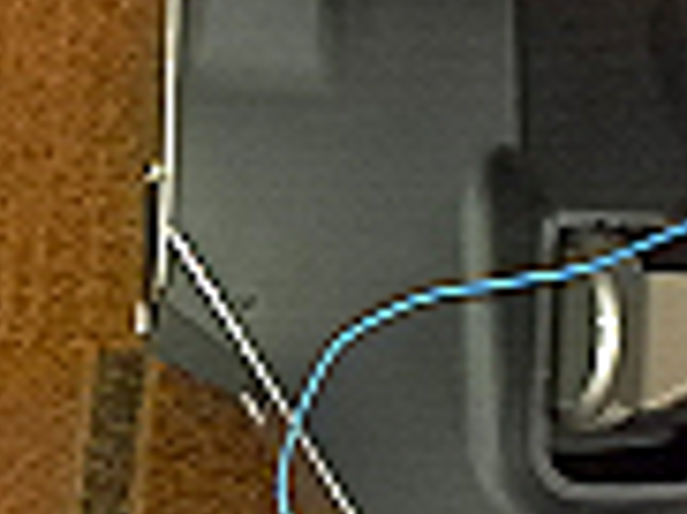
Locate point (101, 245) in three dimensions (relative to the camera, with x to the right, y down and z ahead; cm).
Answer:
(-23.0, -1.0, 69.2)

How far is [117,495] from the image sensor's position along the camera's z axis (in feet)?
2.286

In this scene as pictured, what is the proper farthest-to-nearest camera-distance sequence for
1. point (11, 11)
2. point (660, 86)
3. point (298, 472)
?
point (11, 11)
point (660, 86)
point (298, 472)

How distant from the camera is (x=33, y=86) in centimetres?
68.1

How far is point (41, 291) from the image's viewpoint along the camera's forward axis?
26.89 inches

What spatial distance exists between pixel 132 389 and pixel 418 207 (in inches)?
15.69

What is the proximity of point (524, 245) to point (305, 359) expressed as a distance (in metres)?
0.151

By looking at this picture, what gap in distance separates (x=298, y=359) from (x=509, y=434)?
0.138 meters

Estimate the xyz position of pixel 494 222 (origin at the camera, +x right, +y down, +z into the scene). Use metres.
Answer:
(0.097, -0.022, 0.434)

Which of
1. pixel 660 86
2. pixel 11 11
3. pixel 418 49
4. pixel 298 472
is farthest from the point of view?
pixel 11 11

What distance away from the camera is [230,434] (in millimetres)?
716

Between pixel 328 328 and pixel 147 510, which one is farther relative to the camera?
pixel 147 510

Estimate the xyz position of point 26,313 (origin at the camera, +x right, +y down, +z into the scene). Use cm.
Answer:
(-29.5, 5.4, 68.1)

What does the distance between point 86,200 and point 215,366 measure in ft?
0.930

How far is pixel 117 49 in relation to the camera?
69.3 centimetres

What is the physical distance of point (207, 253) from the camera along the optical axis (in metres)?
0.412

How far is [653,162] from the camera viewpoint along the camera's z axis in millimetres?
521

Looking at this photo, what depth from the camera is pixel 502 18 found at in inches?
18.61

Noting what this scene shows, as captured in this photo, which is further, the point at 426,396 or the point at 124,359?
the point at 124,359

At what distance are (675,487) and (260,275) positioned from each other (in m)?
0.301

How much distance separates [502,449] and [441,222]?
14.8 cm

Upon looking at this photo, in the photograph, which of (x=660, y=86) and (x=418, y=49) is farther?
(x=660, y=86)

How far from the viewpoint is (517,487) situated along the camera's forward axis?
1.377ft
